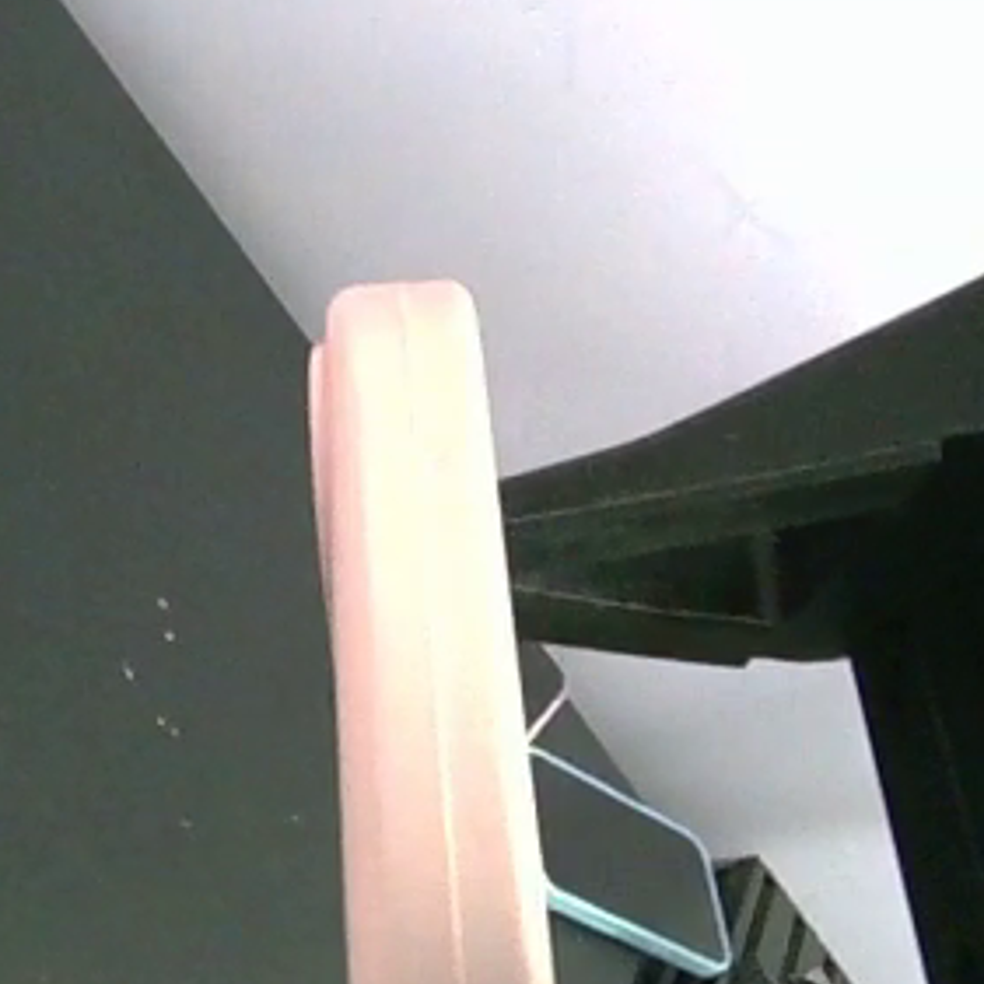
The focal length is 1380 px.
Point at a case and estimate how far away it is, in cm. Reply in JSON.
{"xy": [421, 807], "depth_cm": 8.6}
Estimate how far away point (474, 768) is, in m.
0.09
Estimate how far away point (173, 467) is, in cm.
56.9
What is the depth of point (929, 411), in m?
0.14
